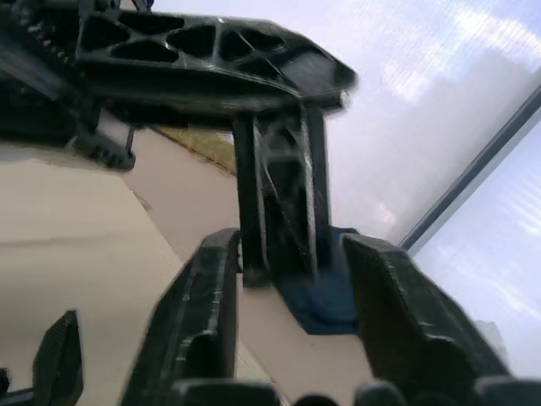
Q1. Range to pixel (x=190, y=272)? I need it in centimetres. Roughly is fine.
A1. about 7 centimetres

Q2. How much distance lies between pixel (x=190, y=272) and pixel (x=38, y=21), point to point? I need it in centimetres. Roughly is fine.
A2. about 7 centimetres

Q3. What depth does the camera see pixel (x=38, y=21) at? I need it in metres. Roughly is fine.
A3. about 0.08 metres

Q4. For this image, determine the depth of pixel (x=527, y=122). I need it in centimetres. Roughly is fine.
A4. about 68 centimetres

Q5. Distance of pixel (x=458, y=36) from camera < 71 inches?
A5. yes

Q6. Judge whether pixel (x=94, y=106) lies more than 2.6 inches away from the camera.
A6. yes

